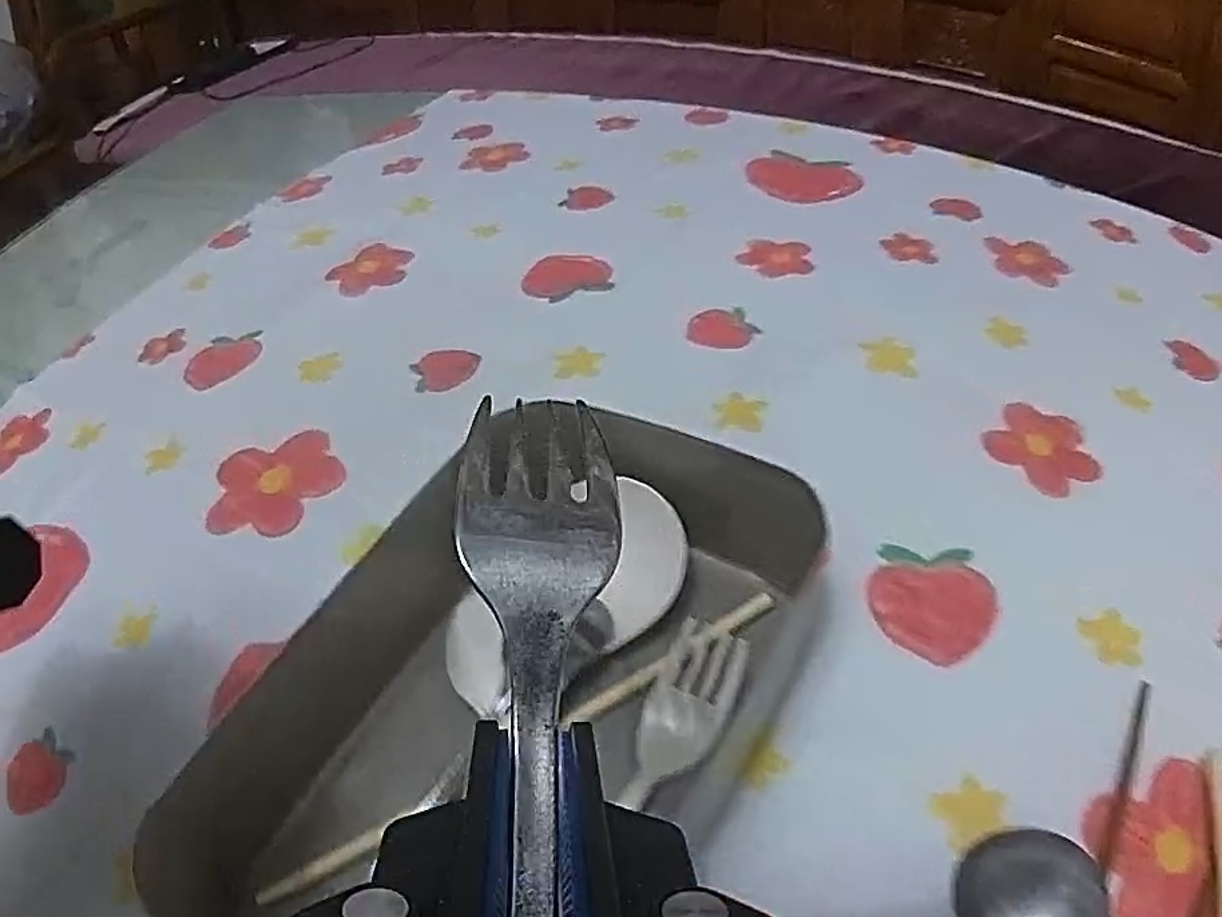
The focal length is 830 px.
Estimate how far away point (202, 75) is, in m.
1.38
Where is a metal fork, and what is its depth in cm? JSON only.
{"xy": [687, 710], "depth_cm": 25.0}
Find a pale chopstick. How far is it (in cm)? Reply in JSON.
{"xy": [754, 607], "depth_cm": 27.2}
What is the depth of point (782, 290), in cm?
40.3
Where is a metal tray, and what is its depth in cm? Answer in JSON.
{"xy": [353, 722], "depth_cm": 26.7}
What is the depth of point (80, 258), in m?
0.62
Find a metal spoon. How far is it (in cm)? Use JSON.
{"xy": [1030, 892], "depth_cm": 19.1}
